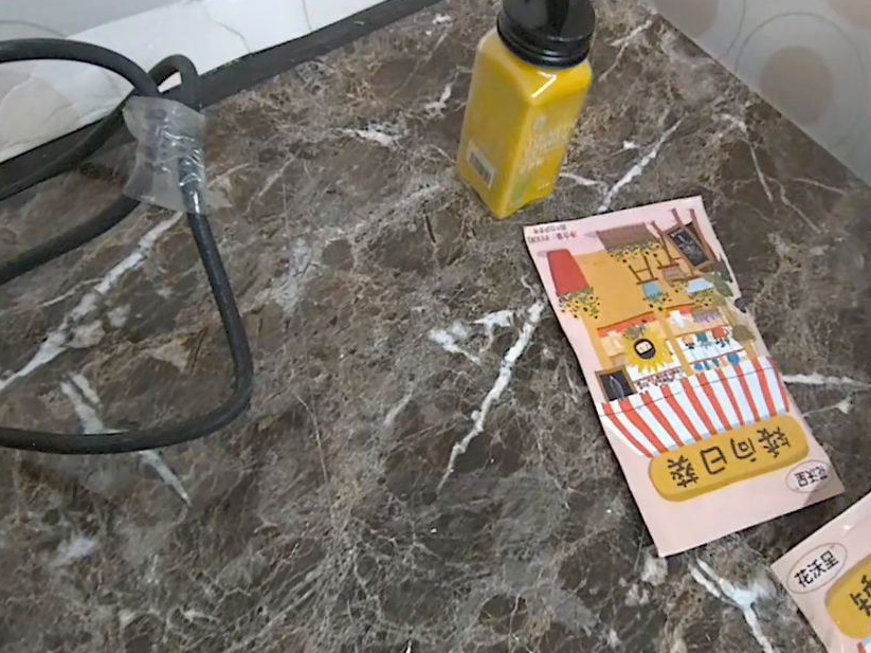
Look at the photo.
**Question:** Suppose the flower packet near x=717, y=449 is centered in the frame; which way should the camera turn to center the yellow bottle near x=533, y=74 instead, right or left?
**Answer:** Left

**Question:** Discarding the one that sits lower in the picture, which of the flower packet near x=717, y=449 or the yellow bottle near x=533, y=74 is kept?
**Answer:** The yellow bottle

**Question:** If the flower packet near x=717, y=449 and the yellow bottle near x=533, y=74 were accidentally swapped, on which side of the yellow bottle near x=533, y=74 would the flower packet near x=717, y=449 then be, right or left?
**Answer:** Left

